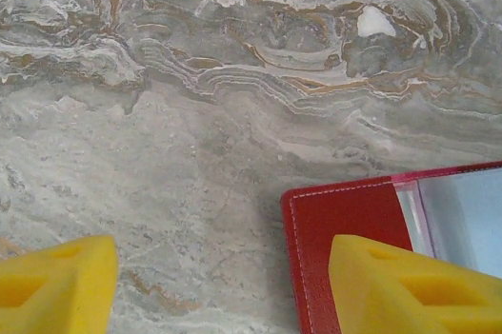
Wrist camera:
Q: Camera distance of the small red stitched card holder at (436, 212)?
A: 0.177 m
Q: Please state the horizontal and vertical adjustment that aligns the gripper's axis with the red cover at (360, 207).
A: 0.061 m right, 0.037 m down
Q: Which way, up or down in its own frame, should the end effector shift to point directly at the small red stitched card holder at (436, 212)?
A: Down
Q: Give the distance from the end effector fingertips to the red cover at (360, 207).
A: 0.096 m
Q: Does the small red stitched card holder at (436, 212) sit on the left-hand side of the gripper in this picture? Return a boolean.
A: False
